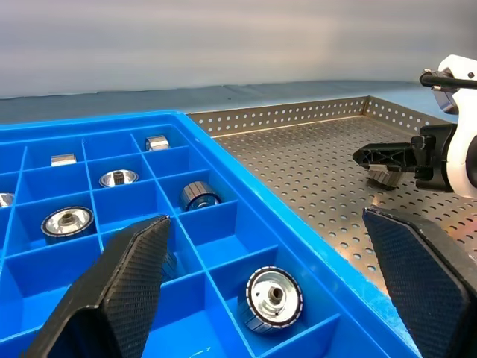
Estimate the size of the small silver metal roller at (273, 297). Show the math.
Physical size ≈ 3.8 cm
Edges: (252, 329), (289, 274)
Size in the image = √((289 - 252)² + (329 - 274)²) = 66 px
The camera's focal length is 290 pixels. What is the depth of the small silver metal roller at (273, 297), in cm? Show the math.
Depth = focal length × physical size / size in the image = 290 × 3.8 / 66 = 16.7 cm
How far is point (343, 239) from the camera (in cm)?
27.4
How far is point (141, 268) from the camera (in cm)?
7.8
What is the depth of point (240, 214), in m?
0.232
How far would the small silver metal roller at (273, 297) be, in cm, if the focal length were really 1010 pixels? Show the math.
Depth = focal length × physical size / size in the image = 1010 × 3.8 / 66 = 58.2 cm
